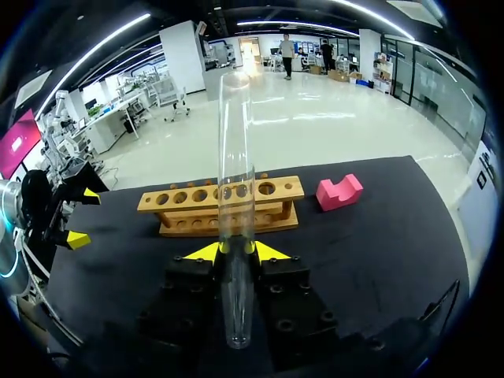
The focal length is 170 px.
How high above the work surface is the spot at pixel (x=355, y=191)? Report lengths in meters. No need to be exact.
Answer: approx. 0.03 m
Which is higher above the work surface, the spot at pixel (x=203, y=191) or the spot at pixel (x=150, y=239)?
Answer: the spot at pixel (x=203, y=191)
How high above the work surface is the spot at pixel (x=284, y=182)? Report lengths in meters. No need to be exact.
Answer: approx. 0.08 m
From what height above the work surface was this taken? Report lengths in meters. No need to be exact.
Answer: approx. 0.24 m
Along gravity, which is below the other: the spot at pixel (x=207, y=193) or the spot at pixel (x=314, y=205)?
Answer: the spot at pixel (x=314, y=205)
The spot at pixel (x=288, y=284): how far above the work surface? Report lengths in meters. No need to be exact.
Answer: approx. 0.16 m
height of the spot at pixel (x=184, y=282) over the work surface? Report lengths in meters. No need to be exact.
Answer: approx. 0.16 m
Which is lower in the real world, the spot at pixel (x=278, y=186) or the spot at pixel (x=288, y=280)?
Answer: the spot at pixel (x=278, y=186)
